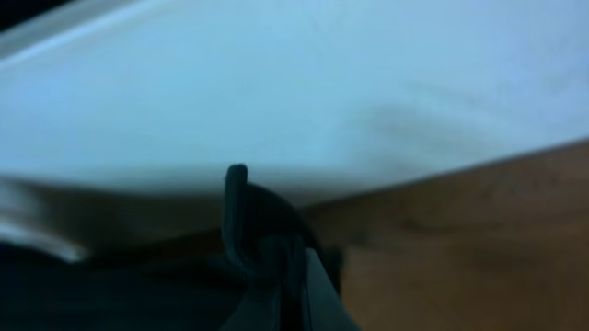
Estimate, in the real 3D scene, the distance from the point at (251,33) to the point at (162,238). 429 millimeters
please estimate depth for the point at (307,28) 298 millimeters
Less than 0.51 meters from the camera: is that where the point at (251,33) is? Yes
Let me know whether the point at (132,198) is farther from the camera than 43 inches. No
